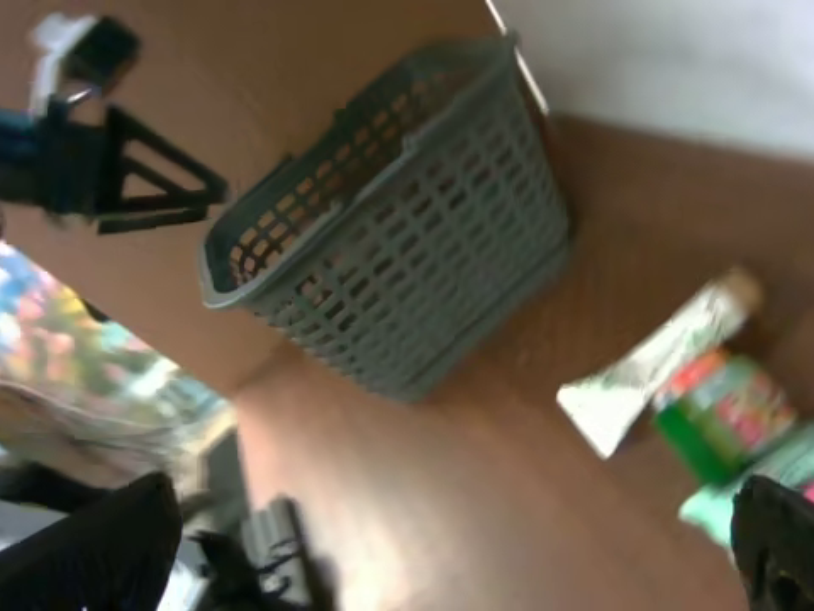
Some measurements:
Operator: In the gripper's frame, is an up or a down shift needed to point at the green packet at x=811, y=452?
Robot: down
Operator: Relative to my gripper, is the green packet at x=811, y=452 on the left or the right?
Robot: right
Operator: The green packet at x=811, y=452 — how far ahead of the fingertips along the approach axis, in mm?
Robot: 232 mm
